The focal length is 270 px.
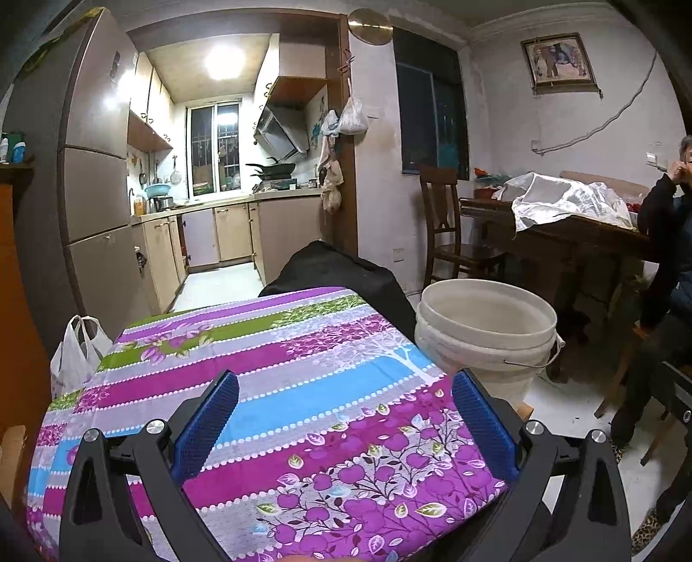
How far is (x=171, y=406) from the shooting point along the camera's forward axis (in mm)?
277

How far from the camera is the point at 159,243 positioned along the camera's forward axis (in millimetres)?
1666

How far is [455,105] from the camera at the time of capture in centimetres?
172.9

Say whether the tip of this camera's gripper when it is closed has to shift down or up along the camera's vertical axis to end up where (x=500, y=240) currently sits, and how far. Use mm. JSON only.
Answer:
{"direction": "up", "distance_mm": 260}

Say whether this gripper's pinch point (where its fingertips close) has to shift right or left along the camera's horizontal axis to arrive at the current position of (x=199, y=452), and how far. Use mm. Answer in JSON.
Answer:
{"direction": "left", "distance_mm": 51}

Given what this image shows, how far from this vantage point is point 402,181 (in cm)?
165.0

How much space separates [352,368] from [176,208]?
322.9 cm

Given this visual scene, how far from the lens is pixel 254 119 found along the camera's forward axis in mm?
2783

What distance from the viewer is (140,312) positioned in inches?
41.77

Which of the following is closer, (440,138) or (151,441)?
(151,441)

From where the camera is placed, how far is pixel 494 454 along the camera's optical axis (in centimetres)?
6.6

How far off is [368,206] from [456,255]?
2.021ft

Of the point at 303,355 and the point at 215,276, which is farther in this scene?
the point at 215,276

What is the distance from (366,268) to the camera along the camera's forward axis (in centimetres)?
156.8

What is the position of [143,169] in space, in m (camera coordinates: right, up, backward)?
(-2.473, 1.535, -2.290)

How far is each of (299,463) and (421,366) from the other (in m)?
0.218

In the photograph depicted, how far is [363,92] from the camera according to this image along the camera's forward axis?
131.8 centimetres

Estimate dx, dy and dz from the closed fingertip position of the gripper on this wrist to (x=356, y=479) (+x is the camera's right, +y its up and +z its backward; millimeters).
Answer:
(10, -136, -72)

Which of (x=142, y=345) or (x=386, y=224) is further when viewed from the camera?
(x=386, y=224)

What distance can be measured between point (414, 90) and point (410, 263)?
1.349 m

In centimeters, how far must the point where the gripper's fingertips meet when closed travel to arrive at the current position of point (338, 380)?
22.6

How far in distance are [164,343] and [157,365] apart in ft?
0.245

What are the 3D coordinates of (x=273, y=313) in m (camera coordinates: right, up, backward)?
(-0.150, -0.039, -0.541)

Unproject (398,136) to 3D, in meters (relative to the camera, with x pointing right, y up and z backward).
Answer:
(0.361, 1.060, -1.529)

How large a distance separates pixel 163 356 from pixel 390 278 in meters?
1.250

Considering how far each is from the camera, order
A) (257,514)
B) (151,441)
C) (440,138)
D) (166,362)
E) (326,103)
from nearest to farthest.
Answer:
(151,441), (257,514), (166,362), (326,103), (440,138)

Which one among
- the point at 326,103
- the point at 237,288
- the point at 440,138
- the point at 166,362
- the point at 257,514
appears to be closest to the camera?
the point at 257,514
